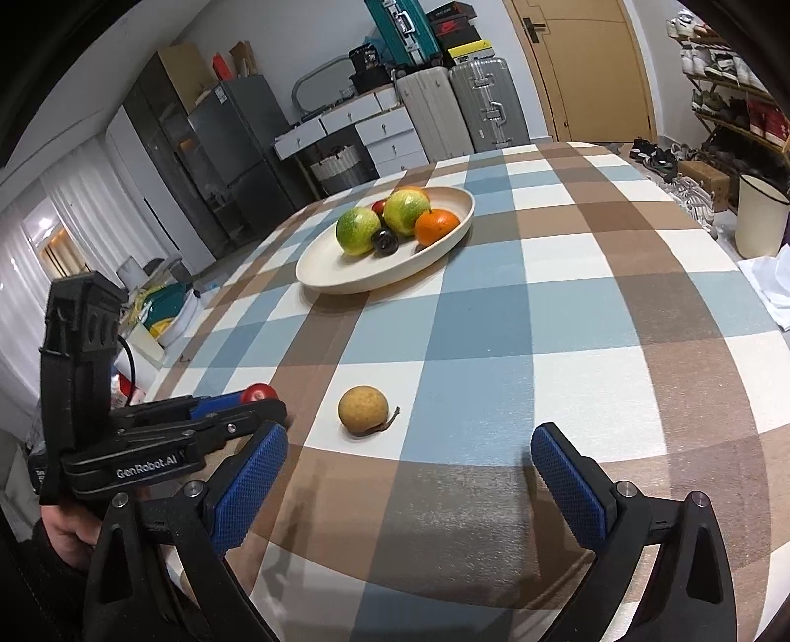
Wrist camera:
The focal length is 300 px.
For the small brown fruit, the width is 27 mm.
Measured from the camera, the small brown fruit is 149 mm away.
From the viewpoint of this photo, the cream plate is 320 mm away.
